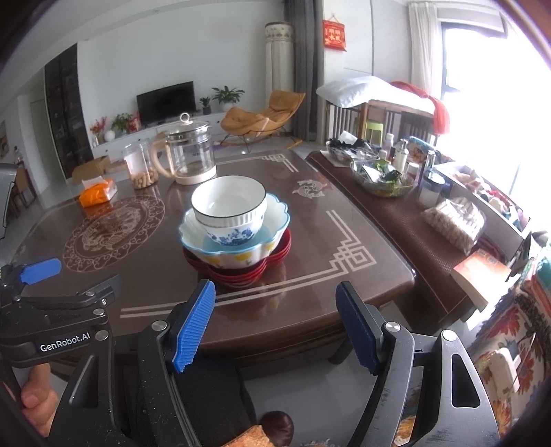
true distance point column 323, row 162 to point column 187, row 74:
264.1 cm
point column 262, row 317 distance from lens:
28.8 cm
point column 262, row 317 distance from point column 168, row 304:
15.5 cm
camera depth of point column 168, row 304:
30.0 cm
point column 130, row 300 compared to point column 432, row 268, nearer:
Point column 130, row 300
